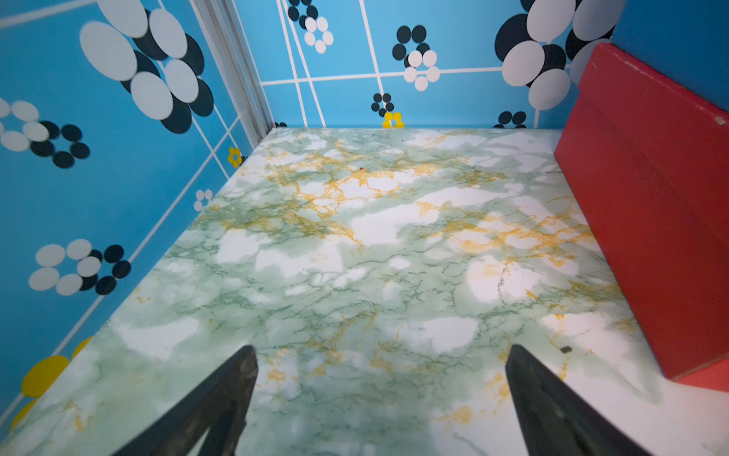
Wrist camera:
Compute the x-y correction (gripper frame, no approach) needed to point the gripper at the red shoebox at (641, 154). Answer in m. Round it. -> Move 0.19 meters to the right and 0.04 meters up.
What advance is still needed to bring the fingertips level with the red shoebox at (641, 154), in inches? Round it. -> 5 inches.
